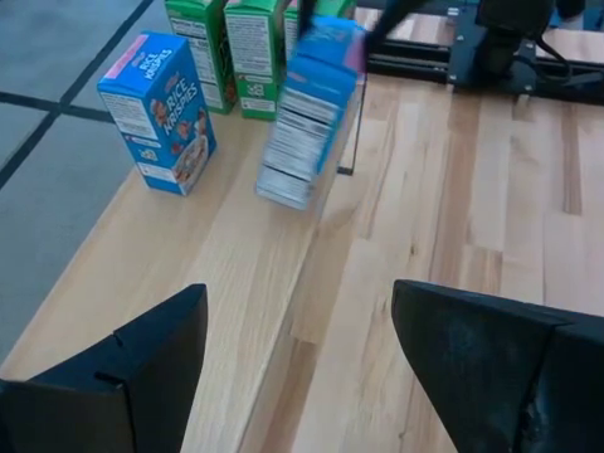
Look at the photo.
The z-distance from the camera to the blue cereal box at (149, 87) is 29.4 centimetres.
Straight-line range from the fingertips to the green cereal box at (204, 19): 32.3 centimetres.
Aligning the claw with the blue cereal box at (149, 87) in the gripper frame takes 9.1 centimetres to the left and 5.2 centimetres up.
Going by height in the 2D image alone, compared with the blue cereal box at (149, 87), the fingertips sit lower.
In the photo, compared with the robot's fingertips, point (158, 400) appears lower.
